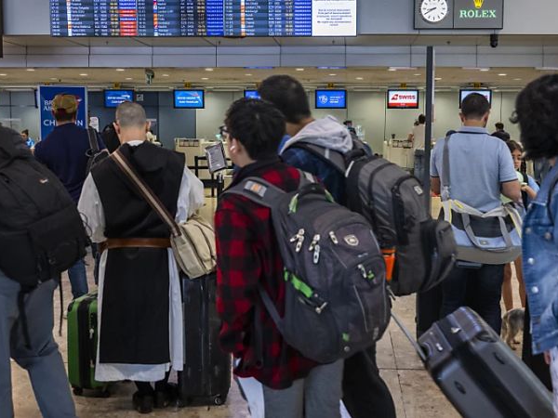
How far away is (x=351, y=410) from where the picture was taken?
101 inches

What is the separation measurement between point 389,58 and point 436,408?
8.23m

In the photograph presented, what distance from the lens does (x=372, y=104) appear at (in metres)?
24.6

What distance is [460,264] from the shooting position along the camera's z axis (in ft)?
12.6

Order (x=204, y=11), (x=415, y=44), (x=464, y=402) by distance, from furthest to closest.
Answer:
(x=415, y=44), (x=204, y=11), (x=464, y=402)

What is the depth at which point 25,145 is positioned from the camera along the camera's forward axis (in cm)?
287

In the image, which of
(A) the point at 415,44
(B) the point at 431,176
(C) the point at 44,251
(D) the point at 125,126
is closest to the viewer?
(C) the point at 44,251

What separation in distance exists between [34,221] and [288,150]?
38.1 inches

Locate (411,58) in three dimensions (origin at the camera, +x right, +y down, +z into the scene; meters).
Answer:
(2.06, -2.33, 11.11)

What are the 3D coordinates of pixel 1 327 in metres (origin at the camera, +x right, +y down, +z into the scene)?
(-1.04, 0.44, 2.74)

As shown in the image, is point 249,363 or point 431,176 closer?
point 249,363

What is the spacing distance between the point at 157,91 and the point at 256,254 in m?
23.7

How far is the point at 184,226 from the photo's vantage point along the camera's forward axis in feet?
11.4

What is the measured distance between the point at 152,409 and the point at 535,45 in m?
9.51

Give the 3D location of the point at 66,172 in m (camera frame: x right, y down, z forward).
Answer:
(-1.42, -0.25, 4.87)

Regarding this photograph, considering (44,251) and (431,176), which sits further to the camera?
(431,176)

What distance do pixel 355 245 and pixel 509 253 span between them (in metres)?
2.18

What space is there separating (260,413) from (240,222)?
617 millimetres

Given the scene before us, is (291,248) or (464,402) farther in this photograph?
(464,402)

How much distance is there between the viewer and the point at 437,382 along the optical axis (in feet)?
7.49

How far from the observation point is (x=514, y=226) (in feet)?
13.0

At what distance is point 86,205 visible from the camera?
338cm

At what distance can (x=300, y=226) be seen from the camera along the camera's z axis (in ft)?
6.24
